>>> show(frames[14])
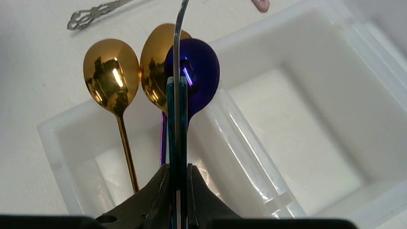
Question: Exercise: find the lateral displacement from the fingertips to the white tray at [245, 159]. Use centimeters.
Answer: Right 4.2cm

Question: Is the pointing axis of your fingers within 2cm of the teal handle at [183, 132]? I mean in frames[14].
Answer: No

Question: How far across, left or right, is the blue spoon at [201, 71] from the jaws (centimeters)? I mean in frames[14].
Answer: Right 1.3cm

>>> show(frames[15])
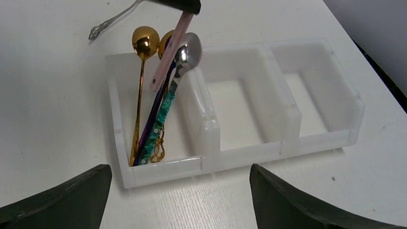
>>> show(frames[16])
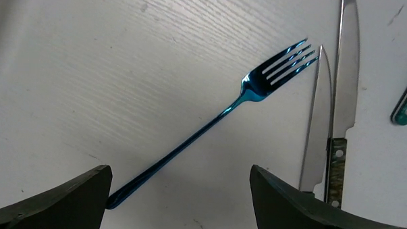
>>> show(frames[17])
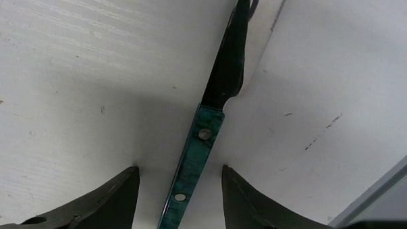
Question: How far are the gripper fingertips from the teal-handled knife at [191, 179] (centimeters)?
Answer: 0.8cm

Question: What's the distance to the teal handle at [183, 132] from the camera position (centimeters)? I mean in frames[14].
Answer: 12.4cm

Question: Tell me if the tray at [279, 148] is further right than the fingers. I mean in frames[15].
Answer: Yes

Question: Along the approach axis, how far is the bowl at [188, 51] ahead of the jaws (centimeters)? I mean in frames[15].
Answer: 25.3cm

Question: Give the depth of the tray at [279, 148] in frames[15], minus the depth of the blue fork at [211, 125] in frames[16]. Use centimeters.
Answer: 16.2cm

